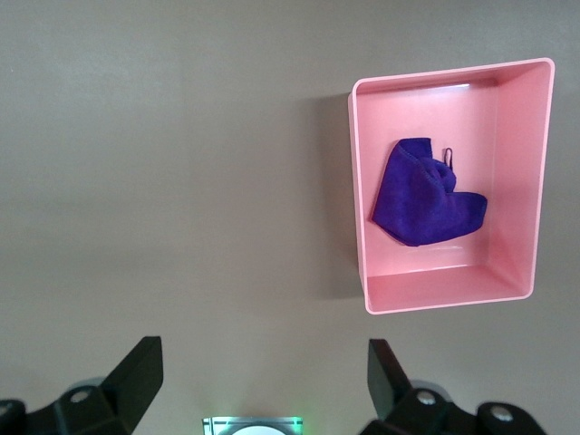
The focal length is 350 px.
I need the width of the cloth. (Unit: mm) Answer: 164 mm
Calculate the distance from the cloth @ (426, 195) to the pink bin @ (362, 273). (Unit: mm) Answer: 152 mm
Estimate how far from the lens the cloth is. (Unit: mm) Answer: 521 mm
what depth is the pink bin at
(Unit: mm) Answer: 496 mm
